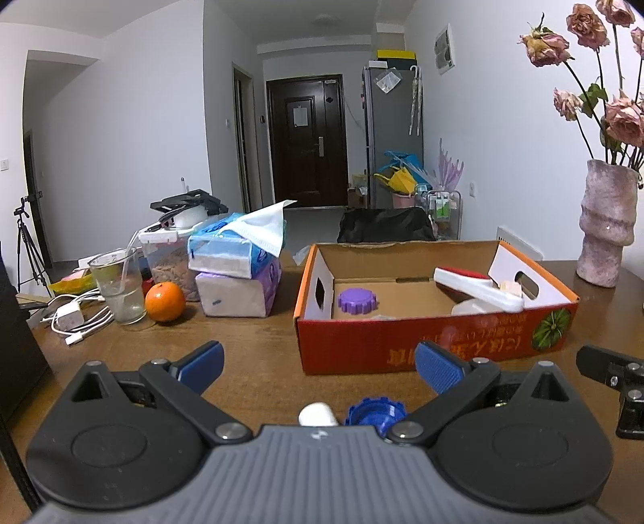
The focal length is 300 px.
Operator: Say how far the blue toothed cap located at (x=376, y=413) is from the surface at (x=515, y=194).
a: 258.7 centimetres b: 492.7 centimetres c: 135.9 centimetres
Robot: c
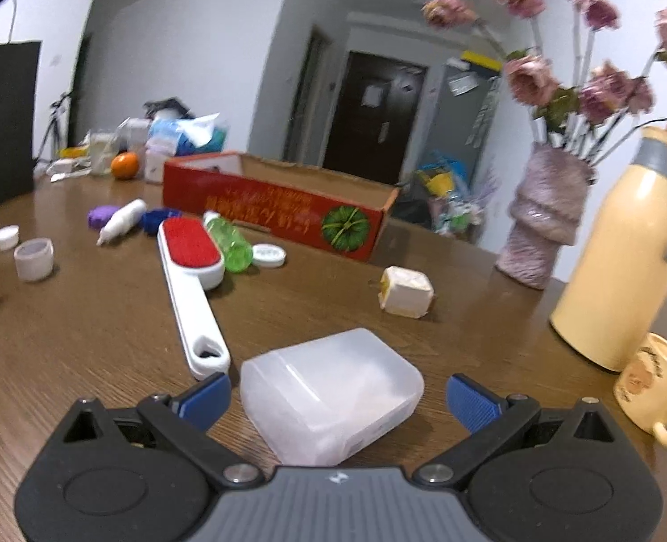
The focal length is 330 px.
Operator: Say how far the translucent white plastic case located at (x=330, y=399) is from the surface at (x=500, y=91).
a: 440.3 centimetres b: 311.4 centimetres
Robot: b
